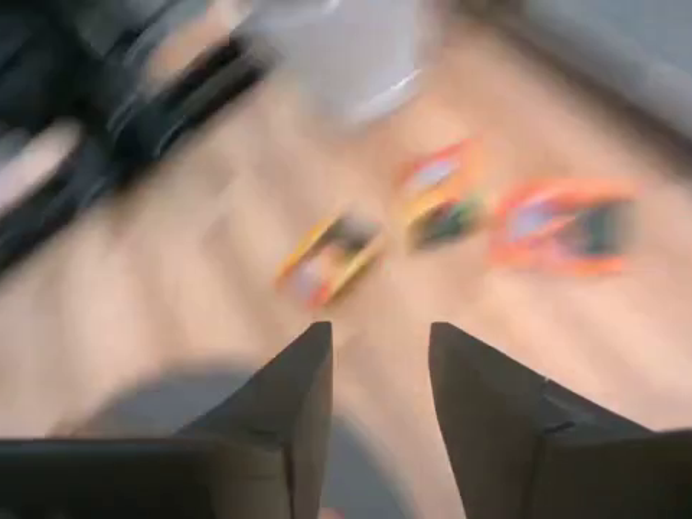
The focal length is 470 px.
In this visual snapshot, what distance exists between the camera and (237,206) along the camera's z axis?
444 millimetres

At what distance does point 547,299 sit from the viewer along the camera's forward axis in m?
0.313

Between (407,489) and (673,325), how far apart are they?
19.1 cm

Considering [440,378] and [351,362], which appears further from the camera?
[351,362]

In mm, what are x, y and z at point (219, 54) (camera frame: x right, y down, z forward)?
(-142, -232, 525)

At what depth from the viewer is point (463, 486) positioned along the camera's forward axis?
8.7cm

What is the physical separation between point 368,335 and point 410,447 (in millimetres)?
83

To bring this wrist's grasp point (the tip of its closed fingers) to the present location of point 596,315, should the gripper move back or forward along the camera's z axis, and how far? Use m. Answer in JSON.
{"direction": "forward", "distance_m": 0.189}

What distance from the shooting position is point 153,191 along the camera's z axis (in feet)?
1.626

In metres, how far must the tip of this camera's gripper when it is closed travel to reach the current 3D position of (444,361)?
0.018

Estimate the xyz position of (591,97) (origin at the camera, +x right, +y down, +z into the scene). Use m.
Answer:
(0.190, -0.125, 0.361)

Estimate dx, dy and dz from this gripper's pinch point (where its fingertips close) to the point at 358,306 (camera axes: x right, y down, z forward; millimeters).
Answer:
(0, 17, 249)

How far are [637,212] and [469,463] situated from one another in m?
0.297

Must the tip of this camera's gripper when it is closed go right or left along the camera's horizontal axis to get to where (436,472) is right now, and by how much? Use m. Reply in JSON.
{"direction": "right", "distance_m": 0.048}

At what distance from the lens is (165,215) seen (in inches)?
18.66

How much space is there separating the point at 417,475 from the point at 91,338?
1.079ft

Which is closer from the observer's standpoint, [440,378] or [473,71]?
[440,378]

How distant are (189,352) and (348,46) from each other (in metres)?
0.276

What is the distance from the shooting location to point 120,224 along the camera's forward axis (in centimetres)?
49.3

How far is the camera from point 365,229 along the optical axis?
0.384 meters

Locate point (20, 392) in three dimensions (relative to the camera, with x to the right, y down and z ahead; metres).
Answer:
(-0.315, 0.129, 0.444)

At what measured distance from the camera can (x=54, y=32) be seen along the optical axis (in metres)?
0.404

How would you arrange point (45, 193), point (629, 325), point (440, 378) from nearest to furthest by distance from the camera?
1. point (440, 378)
2. point (629, 325)
3. point (45, 193)

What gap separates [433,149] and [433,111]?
0.040m

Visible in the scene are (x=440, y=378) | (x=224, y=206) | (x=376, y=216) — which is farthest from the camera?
(x=224, y=206)

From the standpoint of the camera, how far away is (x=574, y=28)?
375mm

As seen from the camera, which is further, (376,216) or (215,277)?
(215,277)
